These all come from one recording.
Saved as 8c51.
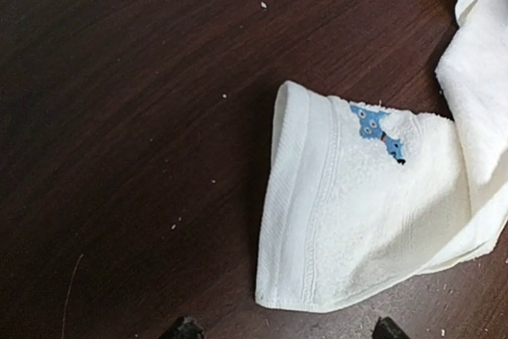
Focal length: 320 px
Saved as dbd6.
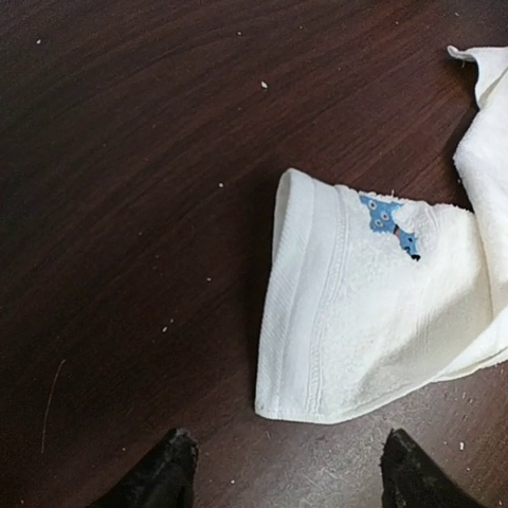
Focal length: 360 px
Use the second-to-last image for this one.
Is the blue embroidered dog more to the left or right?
right
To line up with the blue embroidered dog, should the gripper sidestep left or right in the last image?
right
